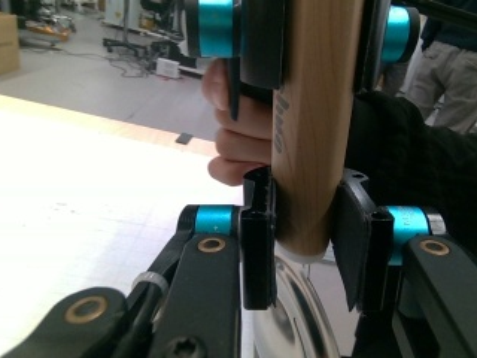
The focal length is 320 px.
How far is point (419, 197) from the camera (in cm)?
24.6
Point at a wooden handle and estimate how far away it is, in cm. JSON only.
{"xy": [313, 96], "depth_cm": 8.0}
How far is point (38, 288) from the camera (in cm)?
25.2
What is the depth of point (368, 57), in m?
0.076
